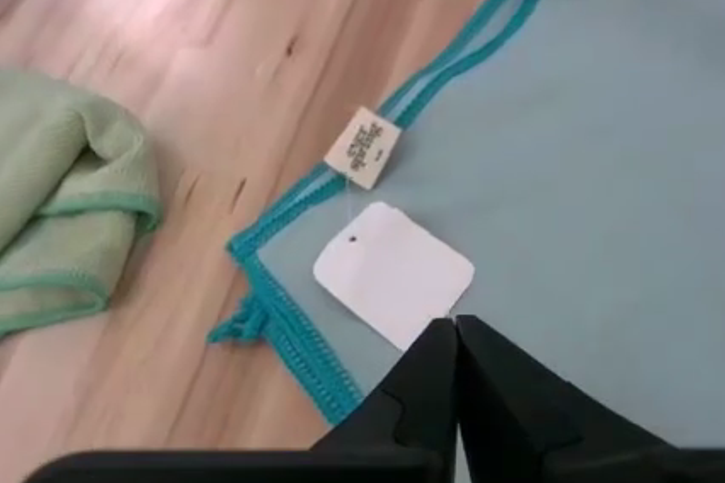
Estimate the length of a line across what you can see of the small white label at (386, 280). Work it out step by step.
True span ≈ 3.6 cm
Edge pixels: (359, 315), (425, 231)
Span in pixels = √((425 − 359)² + (315 − 231)²) = 107 px
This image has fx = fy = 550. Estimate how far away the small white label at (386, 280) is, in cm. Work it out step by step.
Distance from the camera = focal length × true span / span in pixels = 550 × 3.6 / 107 = 18.5 cm
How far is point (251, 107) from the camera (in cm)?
24.8
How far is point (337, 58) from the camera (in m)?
0.24
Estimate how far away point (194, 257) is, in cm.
22.1
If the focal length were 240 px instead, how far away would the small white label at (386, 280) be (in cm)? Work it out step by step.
Distance from the camera = focal length × true span / span in pixels = 240 × 3.6 / 107 = 8.1 cm
